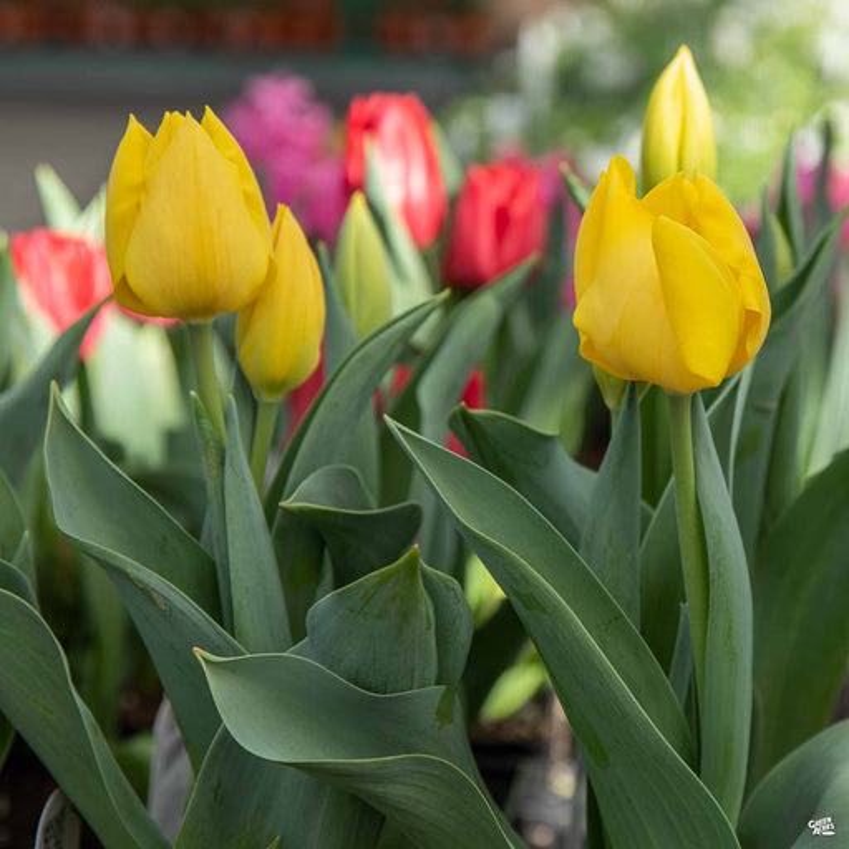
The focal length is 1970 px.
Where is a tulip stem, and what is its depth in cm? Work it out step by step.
Pixel: (690, 529)
Opposite edges: (677, 397), (703, 692)
Apparent size = √((703 − 677)² + (692 − 397)²) = 296 px
Actual size ≈ 7.7 cm
Depth = focal length × actual size ÷ apparent size = 1970 × 7.7 ÷ 296 = 51.2 cm
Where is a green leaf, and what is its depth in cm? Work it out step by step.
Pixel: (723, 632)
Opposite edges: (697, 397), (733, 821)
Apparent size = √((733 − 697)² + (821 − 397)²) = 426 px
Actual size ≈ 11.0 cm
Depth = focal length × actual size ÷ apparent size = 1970 × 11.0 ÷ 426 = 50.9 cm
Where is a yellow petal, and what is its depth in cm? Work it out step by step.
Pixel: (624, 291)
Opposite edges: (612, 163), (635, 378)
Apparent size = √((635 − 612)² + (378 − 163)²) = 216 px
Actual size ≈ 5.2 cm
Depth = focal length × actual size ÷ apparent size = 1970 × 5.2 ÷ 216 = 47.4 cm
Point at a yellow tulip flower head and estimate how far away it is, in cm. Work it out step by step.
Pixel: (667, 282)
Opposite edges: (617, 156), (707, 385)
Apparent size = √((707 − 617)² + (385 − 156)²) = 246 px
Actual size ≈ 5.9 cm
Depth = focal length × actual size ÷ apparent size = 1970 × 5.9 ÷ 246 = 47.2 cm
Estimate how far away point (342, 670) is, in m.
0.508
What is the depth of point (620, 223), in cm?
47.3
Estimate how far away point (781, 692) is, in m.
0.648
